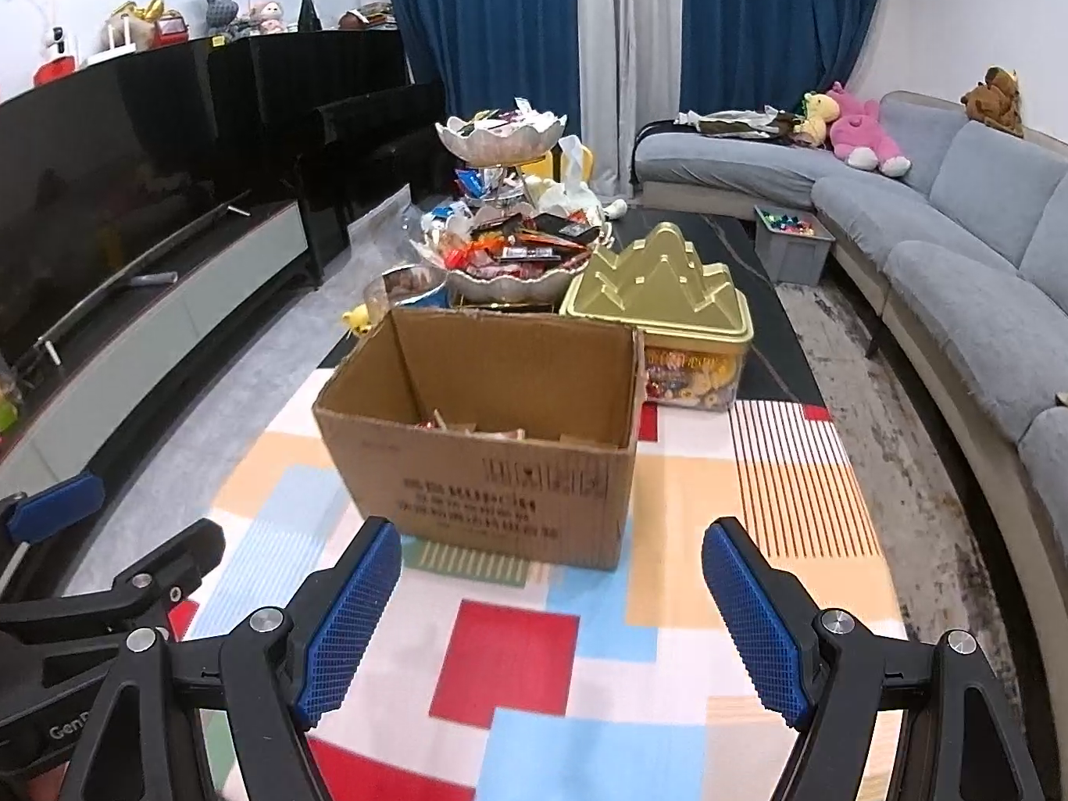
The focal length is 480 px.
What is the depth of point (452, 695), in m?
0.295
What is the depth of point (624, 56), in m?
2.099
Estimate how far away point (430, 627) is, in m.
0.340
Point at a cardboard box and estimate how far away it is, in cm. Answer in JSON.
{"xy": [551, 494], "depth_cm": 31.6}
